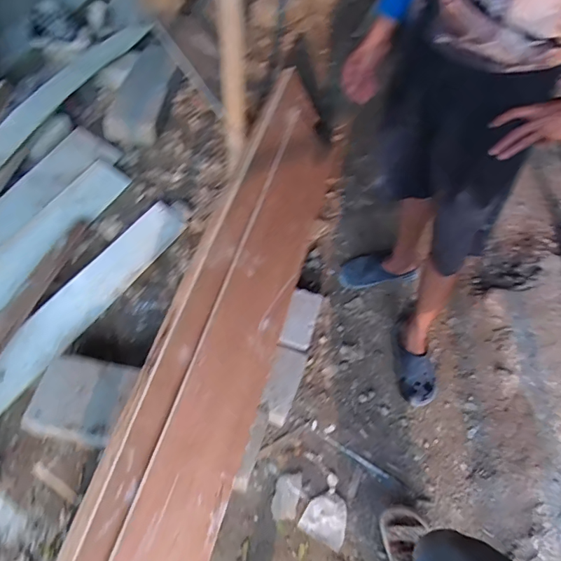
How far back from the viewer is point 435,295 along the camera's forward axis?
155.9 cm

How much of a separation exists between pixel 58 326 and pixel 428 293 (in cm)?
125.9

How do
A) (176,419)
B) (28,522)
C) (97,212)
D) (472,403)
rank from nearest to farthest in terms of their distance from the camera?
(176,419), (28,522), (472,403), (97,212)

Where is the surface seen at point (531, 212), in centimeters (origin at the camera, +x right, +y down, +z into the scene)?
(102.8, -27.8, 183.8)

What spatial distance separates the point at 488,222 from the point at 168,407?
0.90 metres

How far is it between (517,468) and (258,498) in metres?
0.73

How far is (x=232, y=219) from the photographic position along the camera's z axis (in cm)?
133.0

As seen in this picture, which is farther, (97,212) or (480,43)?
(97,212)

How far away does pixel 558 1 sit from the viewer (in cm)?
76.7

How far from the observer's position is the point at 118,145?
2.04m

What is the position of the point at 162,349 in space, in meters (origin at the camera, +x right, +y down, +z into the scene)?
(-0.287, 0.169, 1.099)

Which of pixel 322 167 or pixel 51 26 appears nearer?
pixel 322 167

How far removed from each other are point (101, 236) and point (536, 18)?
153.2 cm

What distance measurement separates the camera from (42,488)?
1220mm

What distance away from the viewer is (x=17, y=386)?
4.628 feet

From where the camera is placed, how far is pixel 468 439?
1.32 metres

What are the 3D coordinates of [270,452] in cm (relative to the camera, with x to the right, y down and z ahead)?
(-2.8, 49.3, 129.2)

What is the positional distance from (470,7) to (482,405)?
1.06m

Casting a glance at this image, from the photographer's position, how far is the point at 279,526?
1180mm

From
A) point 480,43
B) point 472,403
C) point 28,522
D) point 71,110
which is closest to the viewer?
point 480,43

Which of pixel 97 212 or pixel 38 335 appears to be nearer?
pixel 38 335

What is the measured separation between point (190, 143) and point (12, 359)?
48.71 inches

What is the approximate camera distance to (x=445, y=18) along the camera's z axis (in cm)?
87.0
